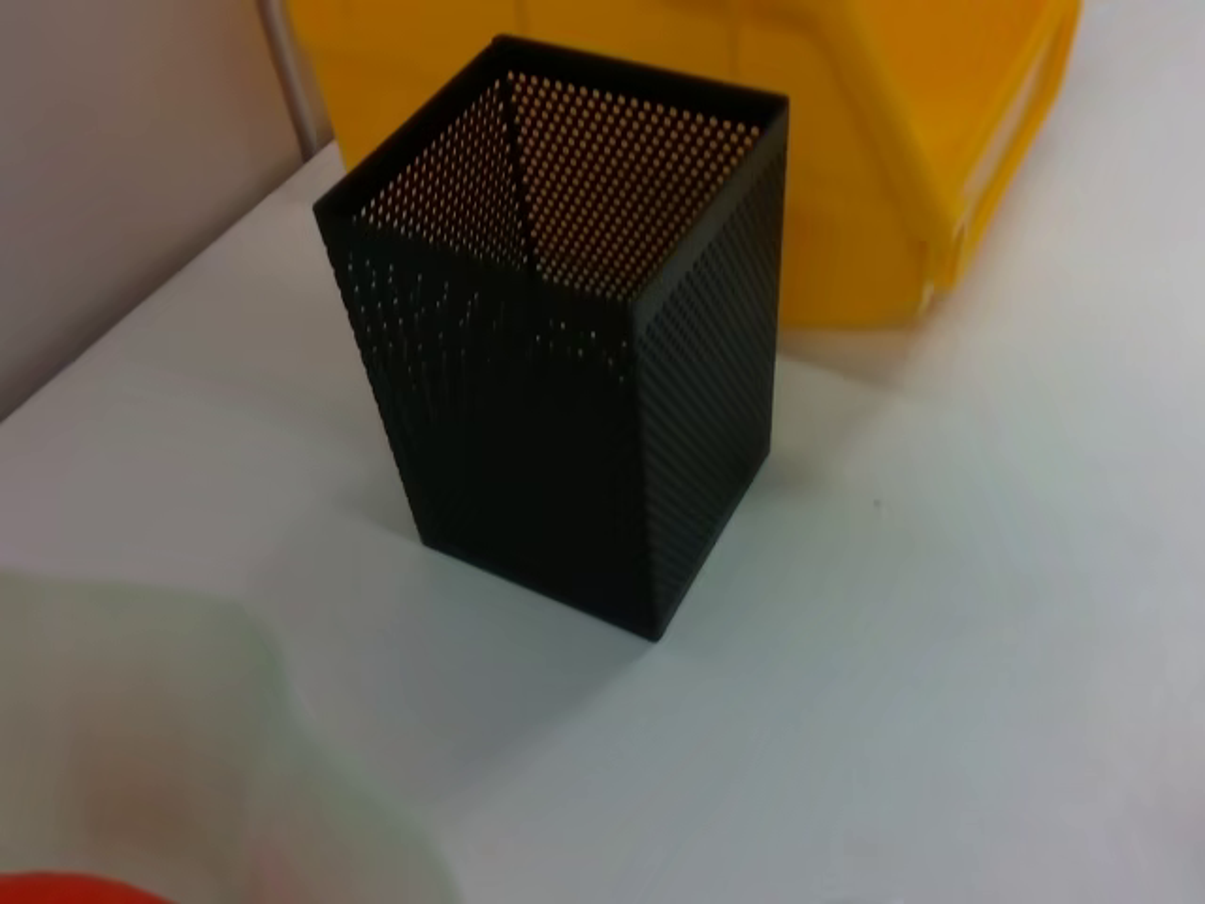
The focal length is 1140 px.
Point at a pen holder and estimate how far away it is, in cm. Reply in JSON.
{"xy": [567, 417], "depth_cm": 23.0}
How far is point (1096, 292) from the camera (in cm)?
34.8
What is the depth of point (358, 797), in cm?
25.6
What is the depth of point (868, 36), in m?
0.259
